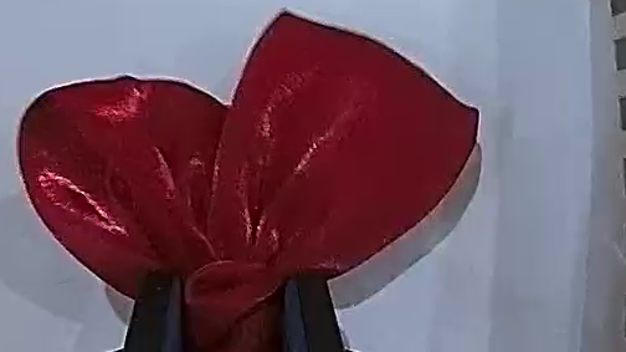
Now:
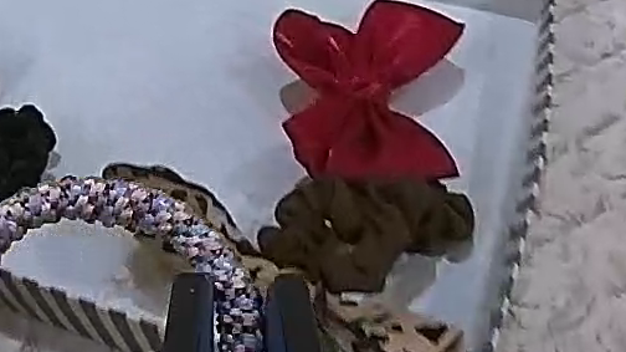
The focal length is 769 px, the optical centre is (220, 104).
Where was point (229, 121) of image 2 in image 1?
out of view
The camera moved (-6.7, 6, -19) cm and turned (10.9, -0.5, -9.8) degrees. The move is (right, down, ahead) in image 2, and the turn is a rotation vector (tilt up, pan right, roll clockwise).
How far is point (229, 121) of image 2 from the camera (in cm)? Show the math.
Match in image 1: out of view, so can't triangulate
Depth ≈ 32.8 cm
